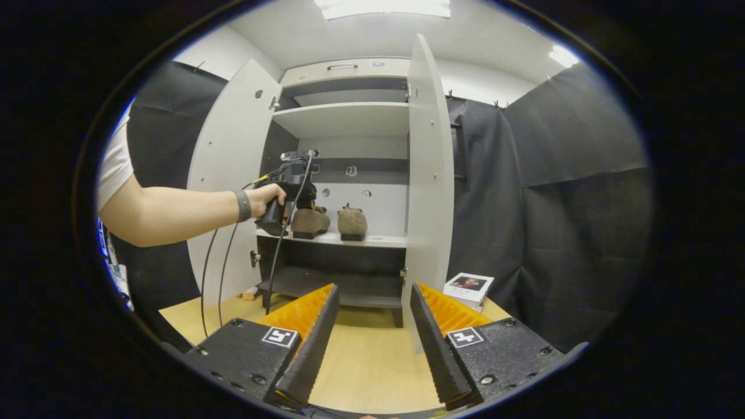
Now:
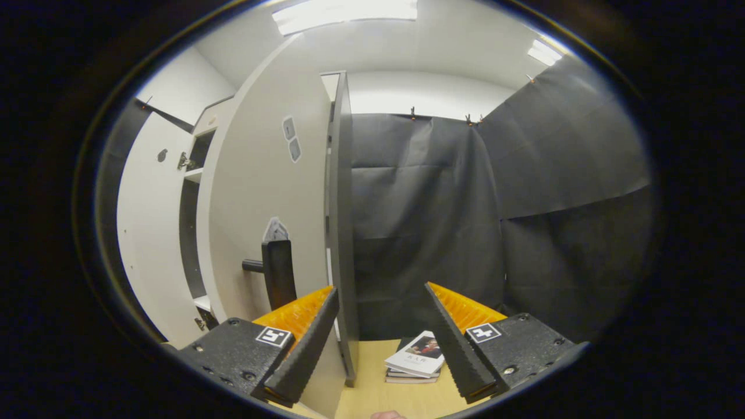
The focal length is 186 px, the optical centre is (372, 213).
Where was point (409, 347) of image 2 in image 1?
[451, 282]
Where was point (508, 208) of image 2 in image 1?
[527, 177]
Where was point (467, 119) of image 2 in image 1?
[495, 104]
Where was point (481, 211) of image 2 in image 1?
[506, 178]
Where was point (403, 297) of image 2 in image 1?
hidden
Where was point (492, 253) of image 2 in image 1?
[514, 215]
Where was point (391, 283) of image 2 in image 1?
hidden
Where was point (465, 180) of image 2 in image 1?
[493, 151]
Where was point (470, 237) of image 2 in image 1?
[496, 199]
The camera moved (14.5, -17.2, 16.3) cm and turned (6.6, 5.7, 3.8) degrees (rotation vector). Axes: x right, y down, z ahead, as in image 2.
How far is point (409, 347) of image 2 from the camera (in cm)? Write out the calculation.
Same point in image 1: (451, 282)
Lens distortion: too large to triangulate
Estimated depth ≈ 49.9 cm
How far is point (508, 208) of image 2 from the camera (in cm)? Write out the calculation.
Same point in image 1: (527, 177)
Lens distortion: too large to triangulate
Estimated depth ≈ 75.3 cm
